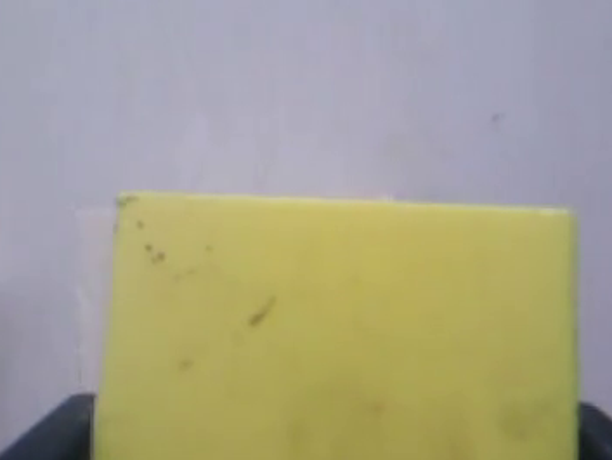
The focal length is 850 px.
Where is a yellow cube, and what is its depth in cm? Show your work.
Position in the image: (335, 448)
Edges: (94, 440), (576, 440)
Apparent span = 576 - 94 = 482 px
Real span ~ 5.7 cm
Distance from the camera = focal length * real span / apparent span = 850 * 5.7 / 482 = 10.1 cm
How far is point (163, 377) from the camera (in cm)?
10.6
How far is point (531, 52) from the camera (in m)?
0.279
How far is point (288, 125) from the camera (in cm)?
28.5
